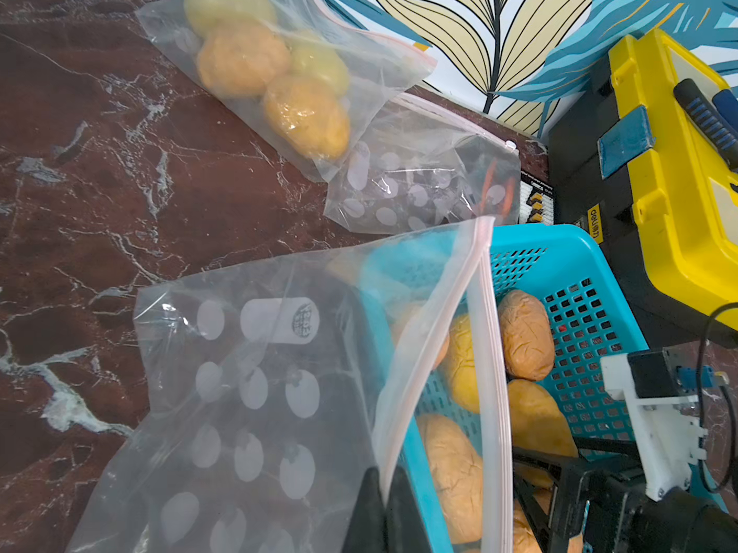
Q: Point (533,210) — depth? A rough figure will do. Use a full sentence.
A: The distance between the camera and point (533,210) comes out to 47 centimetres.
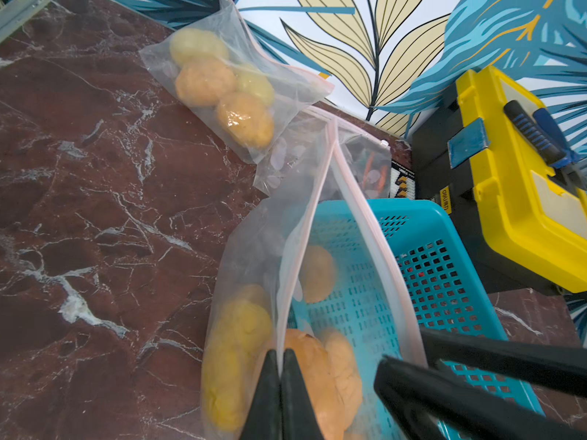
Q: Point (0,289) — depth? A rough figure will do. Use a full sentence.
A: The distance between the camera and point (0,289) comes out to 22 centimetres.
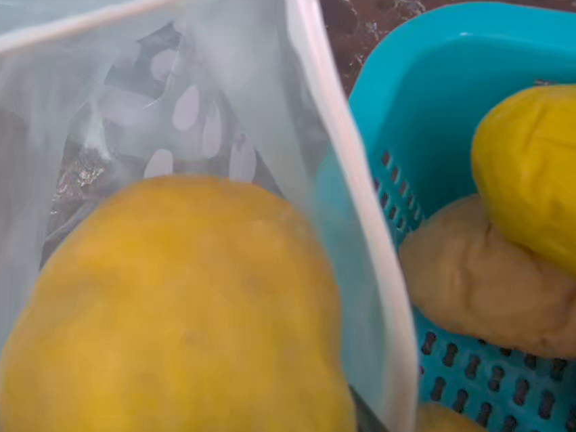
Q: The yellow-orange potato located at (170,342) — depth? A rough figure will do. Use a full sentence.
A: The distance between the camera and the yellow-orange potato located at (170,342) comes out to 7 centimetres.
